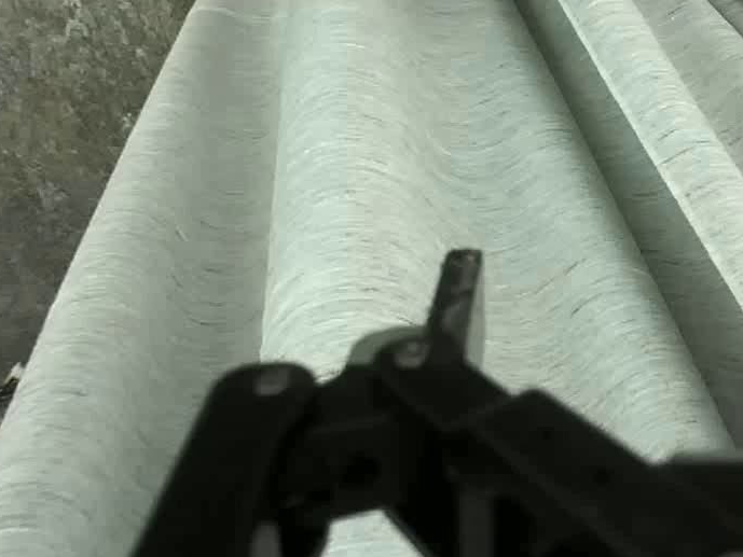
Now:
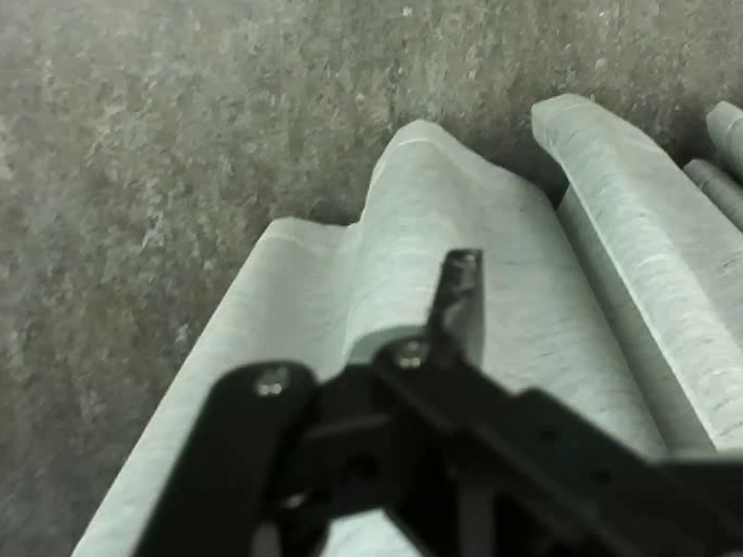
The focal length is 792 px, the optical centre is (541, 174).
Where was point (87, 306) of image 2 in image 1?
[22, 101]
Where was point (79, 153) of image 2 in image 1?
out of view
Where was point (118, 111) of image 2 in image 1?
out of view
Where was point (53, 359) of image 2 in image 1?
[0, 154]
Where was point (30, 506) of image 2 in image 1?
[12, 291]
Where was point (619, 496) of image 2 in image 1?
on the gripper
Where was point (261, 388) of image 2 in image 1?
on the gripper
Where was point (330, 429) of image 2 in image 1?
on the gripper
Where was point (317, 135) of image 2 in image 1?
out of view
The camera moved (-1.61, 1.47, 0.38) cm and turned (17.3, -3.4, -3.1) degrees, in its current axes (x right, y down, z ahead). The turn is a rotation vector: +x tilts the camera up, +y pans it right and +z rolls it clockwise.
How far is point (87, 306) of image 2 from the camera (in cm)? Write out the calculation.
Same point in image 1: (22, 101)
Lens distortion: small
Corrected for the turn = (22, 101) rotated by (-17.3, 3.4, 3.1) degrees = (79, 315)
Disparity in y = 315 − 306 = 9 px, too small to triangulate
Estimated depth ≈ 126.8 cm
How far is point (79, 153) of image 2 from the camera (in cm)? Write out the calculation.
Same point in image 1: out of view, so can't triangulate
Estimated depth ≈ 120.6 cm
